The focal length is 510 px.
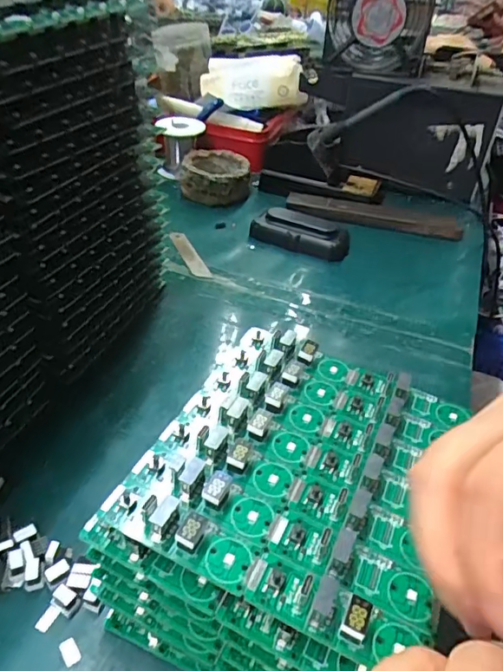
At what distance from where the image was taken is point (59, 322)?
1.191 ft

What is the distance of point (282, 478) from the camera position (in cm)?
23.5

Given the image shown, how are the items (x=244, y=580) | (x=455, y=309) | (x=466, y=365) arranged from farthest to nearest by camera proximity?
(x=455, y=309)
(x=466, y=365)
(x=244, y=580)

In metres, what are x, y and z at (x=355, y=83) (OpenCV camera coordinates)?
(0.128, -0.311, 0.634)

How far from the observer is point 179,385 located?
39.2cm

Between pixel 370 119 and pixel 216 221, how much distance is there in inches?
9.15

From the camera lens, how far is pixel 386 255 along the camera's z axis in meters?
0.564

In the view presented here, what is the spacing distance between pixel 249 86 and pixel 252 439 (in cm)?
58.3

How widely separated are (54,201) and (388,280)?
33.1 cm

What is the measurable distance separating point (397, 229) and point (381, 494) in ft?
1.417

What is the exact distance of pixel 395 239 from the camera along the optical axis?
23.30 inches

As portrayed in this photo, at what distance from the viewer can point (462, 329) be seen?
0.469 m

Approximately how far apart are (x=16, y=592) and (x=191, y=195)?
47.2cm

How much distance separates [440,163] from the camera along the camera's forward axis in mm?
687

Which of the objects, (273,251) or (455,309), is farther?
(273,251)

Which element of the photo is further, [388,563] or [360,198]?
[360,198]

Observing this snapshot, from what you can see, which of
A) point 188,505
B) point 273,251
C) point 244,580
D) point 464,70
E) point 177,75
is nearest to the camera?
point 244,580

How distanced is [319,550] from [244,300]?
30.2 centimetres

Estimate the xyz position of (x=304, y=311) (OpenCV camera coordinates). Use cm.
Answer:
(5.0, -2.2, 47.7)

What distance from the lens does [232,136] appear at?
67.2 centimetres

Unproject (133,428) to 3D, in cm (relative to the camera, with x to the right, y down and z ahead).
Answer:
(-8.3, 6.5, 36.0)

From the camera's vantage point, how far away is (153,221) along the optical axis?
1.421ft

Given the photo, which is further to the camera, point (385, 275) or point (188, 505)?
point (385, 275)
